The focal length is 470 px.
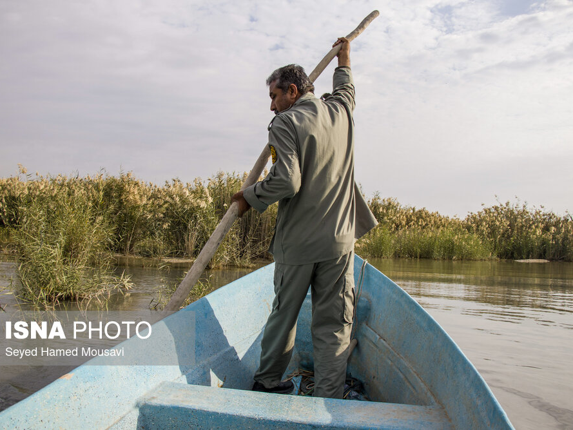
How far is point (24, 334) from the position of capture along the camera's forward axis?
3998mm

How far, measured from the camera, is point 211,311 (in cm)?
265

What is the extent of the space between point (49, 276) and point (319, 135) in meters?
3.70

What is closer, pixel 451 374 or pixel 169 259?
pixel 451 374

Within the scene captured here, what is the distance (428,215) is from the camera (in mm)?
17713

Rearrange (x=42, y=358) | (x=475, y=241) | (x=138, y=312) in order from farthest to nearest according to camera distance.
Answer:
(x=475, y=241) → (x=138, y=312) → (x=42, y=358)

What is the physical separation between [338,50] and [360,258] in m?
1.54

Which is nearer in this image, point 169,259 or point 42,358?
point 42,358

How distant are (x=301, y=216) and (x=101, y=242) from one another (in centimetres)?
464

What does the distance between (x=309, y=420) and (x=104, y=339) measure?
9.48ft

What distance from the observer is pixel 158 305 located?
5073 mm

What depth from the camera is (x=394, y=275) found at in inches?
361

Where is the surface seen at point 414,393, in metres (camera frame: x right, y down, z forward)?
(0.64, 0.88, 2.34)

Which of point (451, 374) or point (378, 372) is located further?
point (378, 372)

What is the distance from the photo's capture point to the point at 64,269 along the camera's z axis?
4944 millimetres

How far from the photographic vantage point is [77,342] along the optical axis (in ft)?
12.9

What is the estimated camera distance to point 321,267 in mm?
2439

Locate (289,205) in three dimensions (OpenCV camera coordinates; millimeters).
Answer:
(14, -47, 2439)

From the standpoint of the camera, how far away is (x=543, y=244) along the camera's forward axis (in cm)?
1553

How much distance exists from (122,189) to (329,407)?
22.3ft

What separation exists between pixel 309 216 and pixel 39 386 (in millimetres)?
2107

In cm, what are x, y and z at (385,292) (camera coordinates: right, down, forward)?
(63, 49, 303)

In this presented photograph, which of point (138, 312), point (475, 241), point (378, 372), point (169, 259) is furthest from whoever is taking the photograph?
point (475, 241)
